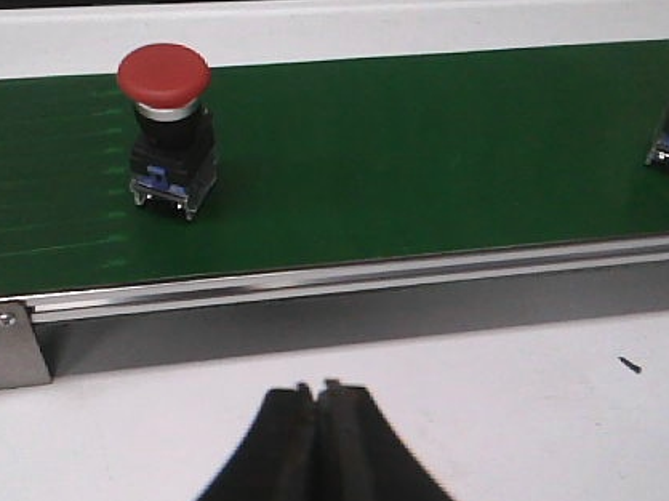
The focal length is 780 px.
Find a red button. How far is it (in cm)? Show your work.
Location: (165, 77)
Endpoints: (117, 76), (210, 76)
Apparent size = 210 - 117 = 93 px
Real size ≈ 3.7 cm
Depth = focal length × real size / apparent size = 780 × 3.7 / 93 = 31.0 cm
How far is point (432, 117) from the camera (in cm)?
42.8
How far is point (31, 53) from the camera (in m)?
0.542
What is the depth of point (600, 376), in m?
0.411
